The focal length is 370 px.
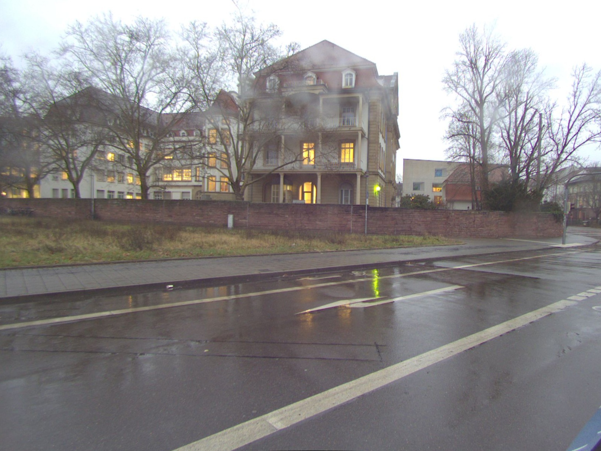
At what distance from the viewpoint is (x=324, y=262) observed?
1192cm

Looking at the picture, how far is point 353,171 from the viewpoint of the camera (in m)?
42.7

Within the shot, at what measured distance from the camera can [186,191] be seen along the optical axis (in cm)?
7623

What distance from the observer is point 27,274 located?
8.47 metres

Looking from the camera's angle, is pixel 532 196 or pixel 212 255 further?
pixel 532 196

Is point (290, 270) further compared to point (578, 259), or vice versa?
point (578, 259)

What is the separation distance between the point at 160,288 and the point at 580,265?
14.2 metres

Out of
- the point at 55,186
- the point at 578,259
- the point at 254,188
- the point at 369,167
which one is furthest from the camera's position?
the point at 55,186

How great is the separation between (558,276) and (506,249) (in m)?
9.20

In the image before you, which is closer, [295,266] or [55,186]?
[295,266]

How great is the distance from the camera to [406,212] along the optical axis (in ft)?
99.1

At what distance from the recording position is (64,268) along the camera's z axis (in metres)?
9.38

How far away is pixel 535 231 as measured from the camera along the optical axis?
33676 mm

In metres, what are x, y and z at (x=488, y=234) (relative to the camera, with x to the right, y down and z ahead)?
(16.07, 0.74, 31.28)

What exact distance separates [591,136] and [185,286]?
36.6 metres

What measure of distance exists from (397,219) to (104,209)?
2997cm

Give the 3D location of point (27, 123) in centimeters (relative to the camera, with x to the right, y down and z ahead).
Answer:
(-3019, -1090, 4234)

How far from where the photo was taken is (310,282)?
9.05 m

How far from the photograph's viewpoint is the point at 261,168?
46.5 meters

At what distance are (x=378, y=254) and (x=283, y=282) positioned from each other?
6.80m

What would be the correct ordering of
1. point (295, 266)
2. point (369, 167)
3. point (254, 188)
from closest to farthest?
point (295, 266) → point (369, 167) → point (254, 188)

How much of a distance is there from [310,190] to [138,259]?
35264mm

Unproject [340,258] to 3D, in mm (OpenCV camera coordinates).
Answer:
(1424, 1118, 13263)
